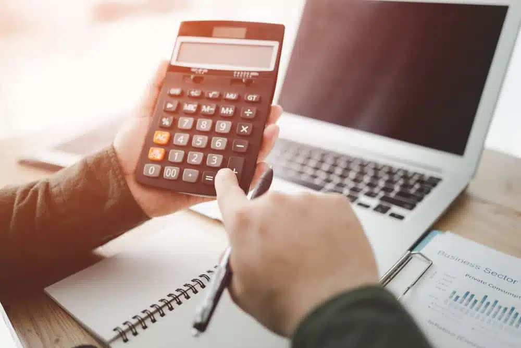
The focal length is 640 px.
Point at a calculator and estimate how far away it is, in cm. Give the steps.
Location: (212, 105)
Opposite edges: (173, 190), (250, 22)
Span in pixels = √((250 − 173)² + (190 − 22)²) = 185 px
True span ≈ 18.7 cm
Depth = focal length × true span / span in pixels = 640 × 18.7 / 185 = 64.7 cm
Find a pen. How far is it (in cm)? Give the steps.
Location: (223, 271)
Opposite edges: (195, 335), (270, 167)
Span in pixels = √((270 − 195)² + (335 − 167)²) = 184 px
True span ≈ 13.6 cm
Depth = focal length × true span / span in pixels = 640 × 13.6 / 184 = 47.3 cm
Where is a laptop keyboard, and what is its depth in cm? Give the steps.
Location: (353, 178)
Opposite edges: (269, 156), (425, 196)
Span in pixels = √((425 − 269)² + (196 − 156)²) = 161 px
True span ≈ 18.4 cm
Depth = focal length × true span / span in pixels = 640 × 18.4 / 161 = 73.1 cm
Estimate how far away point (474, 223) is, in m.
0.679
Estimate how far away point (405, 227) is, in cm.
64.1
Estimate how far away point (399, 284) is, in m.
0.576
